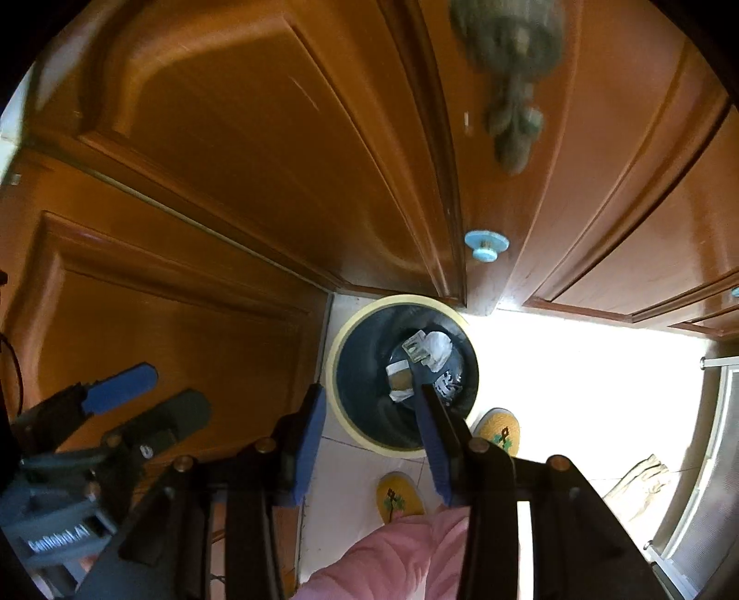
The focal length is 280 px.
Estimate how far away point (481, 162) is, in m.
0.12
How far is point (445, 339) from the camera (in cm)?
56.7
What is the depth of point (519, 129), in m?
0.09
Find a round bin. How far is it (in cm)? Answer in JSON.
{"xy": [358, 388], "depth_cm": 49.4}
